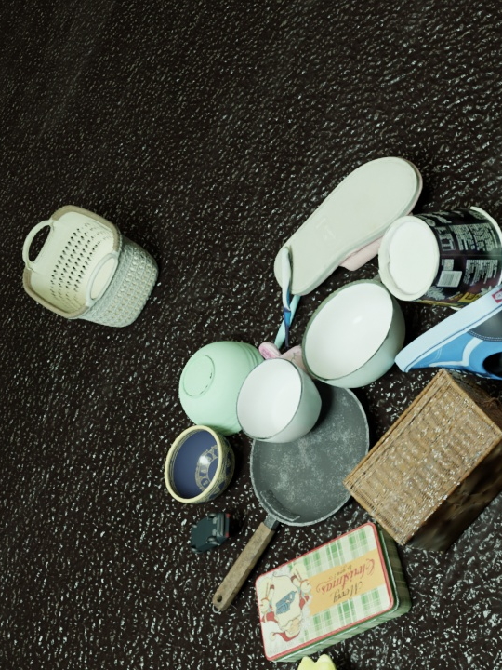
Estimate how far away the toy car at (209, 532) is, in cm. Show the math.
Opposite edges: (189, 541), (229, 523)
Real span: about 6.3 cm
Span in the image = sqrt((229 - 189)^2 + (541 - 523)^2) = 44 px
Focal length: about 850 px
Distance = focal length * real span / span in the image = 850 * 6.3 / 44 = 121.7 cm
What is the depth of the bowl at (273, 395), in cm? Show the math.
Opposite edges: (237, 401), (321, 401)
Real span: about 11.5 cm
Span in the image = 321 - 237 = 84 px
Distance = focal length * real span / span in the image = 850 * 11.5 / 84 = 116.4 cm
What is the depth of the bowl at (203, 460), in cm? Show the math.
Opposite edges: (199, 425), (199, 503)
Real span: about 11.4 cm
Span in the image = 503 - 425 = 78 px
Distance = focal length * real span / span in the image = 850 * 11.4 / 78 = 124.2 cm
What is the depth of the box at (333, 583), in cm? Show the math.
Opposite edges: (260, 624), (399, 562)
Real span: about 19.3 cm
Span in the image = sqrt((399 - 260)^2 + (624 - 562)^2) = 152 px
Distance = focal length * real span / span in the image = 850 * 19.3 / 152 = 107.9 cm
